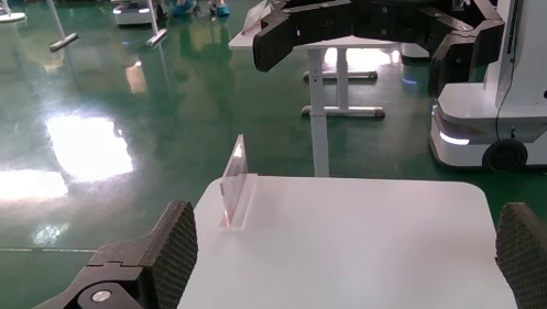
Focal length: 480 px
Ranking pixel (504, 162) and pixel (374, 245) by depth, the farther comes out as pixel (504, 162).
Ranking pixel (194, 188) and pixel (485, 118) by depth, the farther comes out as pixel (194, 188).
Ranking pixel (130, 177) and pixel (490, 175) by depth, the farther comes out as pixel (130, 177).
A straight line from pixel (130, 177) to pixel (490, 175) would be 1.5m long.
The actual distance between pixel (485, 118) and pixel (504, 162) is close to 0.2m.
